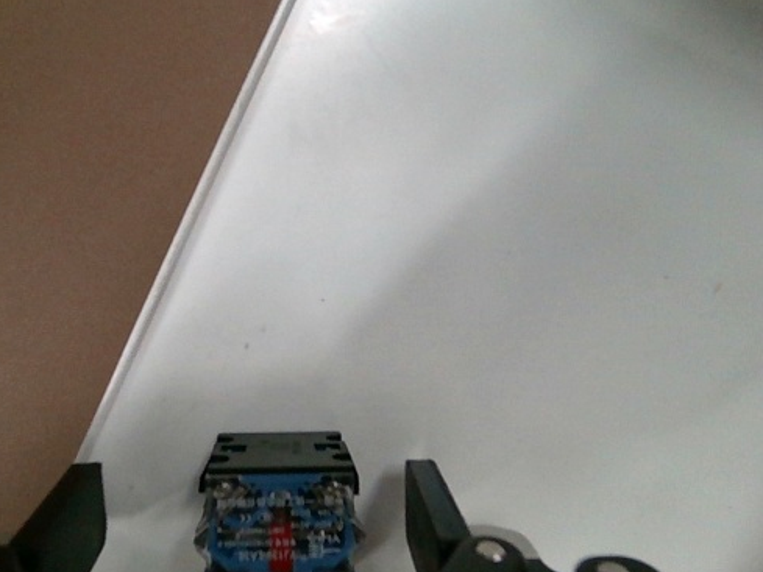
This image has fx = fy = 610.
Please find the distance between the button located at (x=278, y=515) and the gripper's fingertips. 1.8 centimeters
